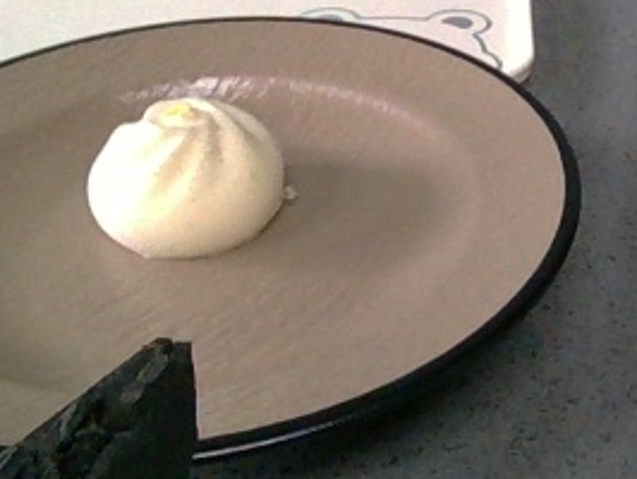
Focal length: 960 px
* **the spot at pixel (518, 149) depth:** 0.30 m
* **the spot at pixel (465, 80) depth:** 0.33 m
* **the spot at pixel (89, 161) depth:** 0.34 m
* **the spot at pixel (369, 298) depth:** 0.28 m
* **the spot at pixel (583, 463) depth:** 0.23 m
